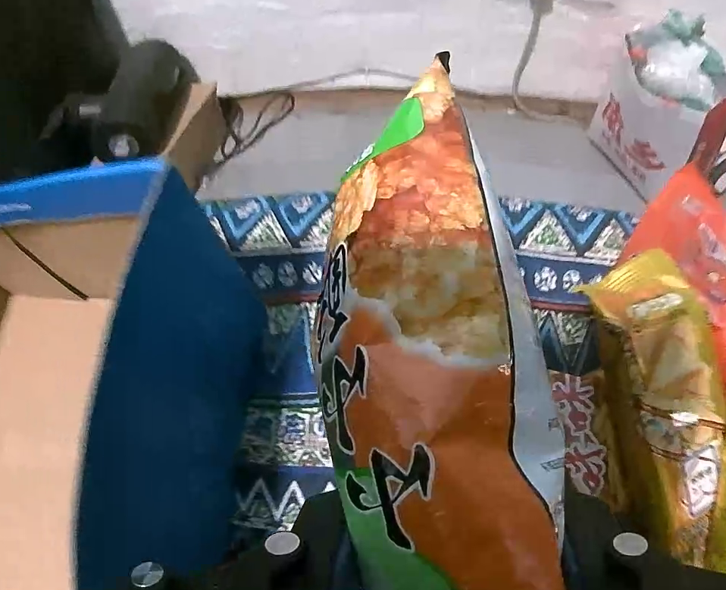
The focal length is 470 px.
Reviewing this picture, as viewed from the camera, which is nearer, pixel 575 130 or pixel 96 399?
pixel 96 399

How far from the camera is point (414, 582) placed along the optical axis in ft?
0.229

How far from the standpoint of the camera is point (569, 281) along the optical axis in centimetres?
21.3

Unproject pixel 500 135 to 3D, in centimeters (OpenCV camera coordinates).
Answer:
(23.3, -28.8, 76.8)

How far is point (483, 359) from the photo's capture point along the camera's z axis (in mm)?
77

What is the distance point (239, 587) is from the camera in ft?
0.215

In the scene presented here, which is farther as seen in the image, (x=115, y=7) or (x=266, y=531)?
(x=115, y=7)

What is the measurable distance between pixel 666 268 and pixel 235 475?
0.207 metres

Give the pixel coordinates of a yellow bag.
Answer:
[668,386]

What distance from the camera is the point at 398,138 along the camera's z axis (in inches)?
3.79

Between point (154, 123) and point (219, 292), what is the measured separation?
2.101 feet

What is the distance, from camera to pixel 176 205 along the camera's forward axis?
0.475 ft

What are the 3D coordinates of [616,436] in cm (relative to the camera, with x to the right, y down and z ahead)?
(9.4, 5.3, 15.0)

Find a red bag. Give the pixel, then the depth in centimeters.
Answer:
[706, 272], 17.6 centimeters

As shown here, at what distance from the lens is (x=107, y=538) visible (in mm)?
103

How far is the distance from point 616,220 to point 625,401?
119 millimetres

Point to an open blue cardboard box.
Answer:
(1,401)

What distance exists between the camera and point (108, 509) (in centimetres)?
10.6

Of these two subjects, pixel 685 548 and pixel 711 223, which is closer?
pixel 685 548
